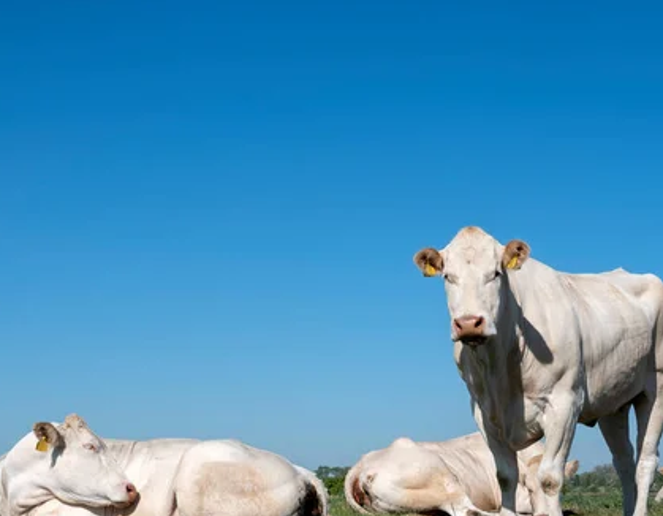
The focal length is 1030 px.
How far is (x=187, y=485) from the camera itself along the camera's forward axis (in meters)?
10.5

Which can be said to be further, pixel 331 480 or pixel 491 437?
pixel 331 480

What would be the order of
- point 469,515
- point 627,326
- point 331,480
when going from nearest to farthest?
1. point 627,326
2. point 469,515
3. point 331,480

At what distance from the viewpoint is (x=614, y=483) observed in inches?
1330

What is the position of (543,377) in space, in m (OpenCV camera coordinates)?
(2.19, 1.24, 10.73)

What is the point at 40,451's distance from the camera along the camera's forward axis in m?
11.0

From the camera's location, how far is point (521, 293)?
1107 cm

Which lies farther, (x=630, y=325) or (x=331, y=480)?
(x=331, y=480)

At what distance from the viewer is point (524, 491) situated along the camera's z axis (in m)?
15.7

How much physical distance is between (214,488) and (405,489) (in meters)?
6.16

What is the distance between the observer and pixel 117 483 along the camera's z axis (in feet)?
34.6

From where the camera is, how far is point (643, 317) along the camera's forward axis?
12.5m

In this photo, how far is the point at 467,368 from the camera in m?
11.0

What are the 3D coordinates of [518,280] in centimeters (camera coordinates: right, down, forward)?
(200, 25, 1112)

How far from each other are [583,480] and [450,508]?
2129cm

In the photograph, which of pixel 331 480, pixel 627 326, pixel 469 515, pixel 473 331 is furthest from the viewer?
pixel 331 480

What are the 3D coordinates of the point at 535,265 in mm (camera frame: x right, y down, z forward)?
(2307, 81, 11706)

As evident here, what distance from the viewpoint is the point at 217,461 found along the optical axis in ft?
35.2

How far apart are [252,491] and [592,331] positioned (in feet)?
13.6

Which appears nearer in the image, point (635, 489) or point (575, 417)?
point (575, 417)

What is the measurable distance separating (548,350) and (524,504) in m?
5.61

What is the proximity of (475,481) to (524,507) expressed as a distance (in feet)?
2.75

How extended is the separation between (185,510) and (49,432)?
1.71 meters
